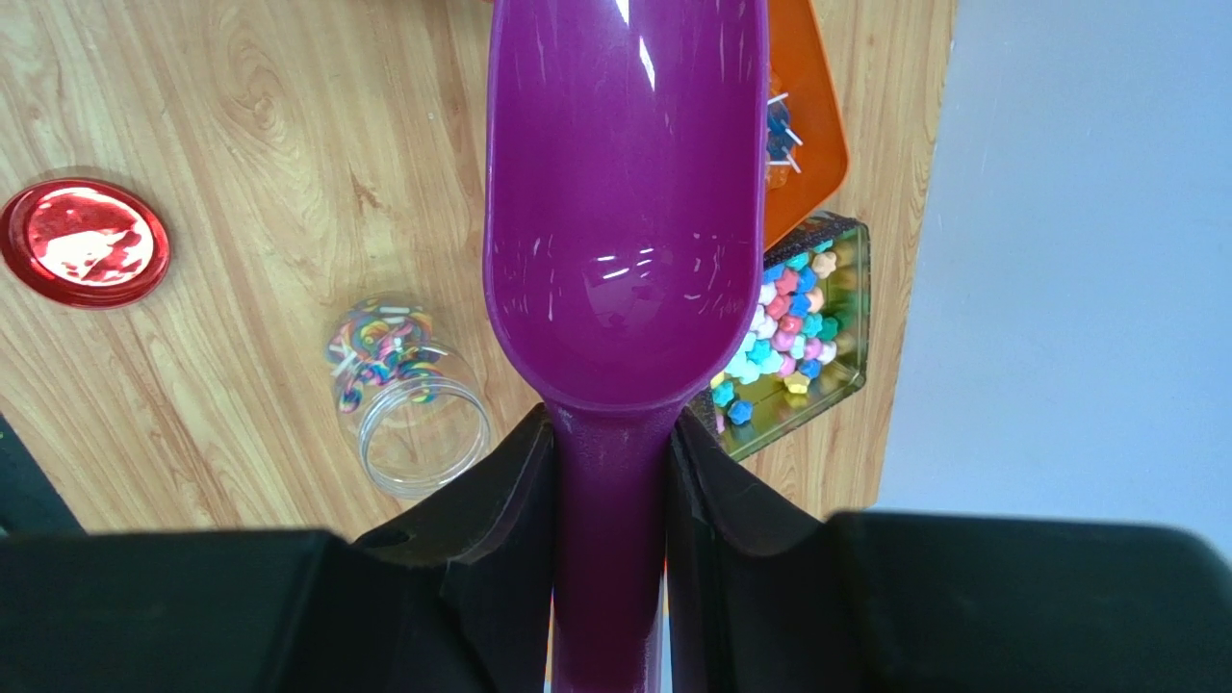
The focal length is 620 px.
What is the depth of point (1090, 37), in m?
0.444
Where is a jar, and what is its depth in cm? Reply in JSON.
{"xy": [412, 415], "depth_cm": 31.3}
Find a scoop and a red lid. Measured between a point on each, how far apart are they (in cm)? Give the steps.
Scoop: at (627, 78), depth ≈ 10.7 cm
Red lid: at (83, 242), depth ≈ 30.0 cm
Gap in the image plane ≈ 25.9 cm
Depth gap = 30.0 - 10.7 = 19.3 cm
Distance = √(gap in the image plane² + depth gap²) = √(25.9² + 19.3²) = 32.3 cm
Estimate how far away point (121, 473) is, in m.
0.357
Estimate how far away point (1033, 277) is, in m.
0.531
